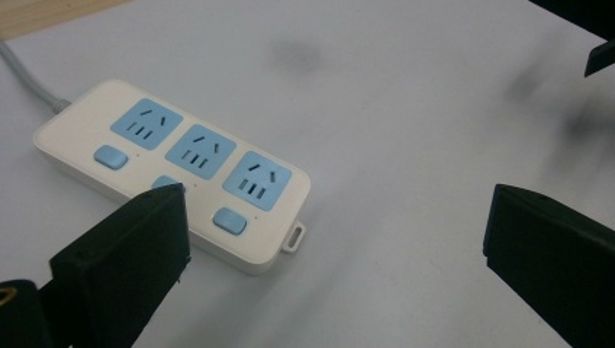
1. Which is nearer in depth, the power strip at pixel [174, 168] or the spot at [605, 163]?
That's the power strip at pixel [174, 168].
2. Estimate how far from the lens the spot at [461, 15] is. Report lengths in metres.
I'd say 0.411 metres.
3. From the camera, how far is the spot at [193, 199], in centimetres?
It's 18.6 centimetres away.
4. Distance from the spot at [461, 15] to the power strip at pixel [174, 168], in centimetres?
41.4 centimetres or so.
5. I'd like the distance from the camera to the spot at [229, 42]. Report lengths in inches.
Maybe 12.0 inches.
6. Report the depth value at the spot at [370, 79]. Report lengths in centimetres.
About 31.5 centimetres.
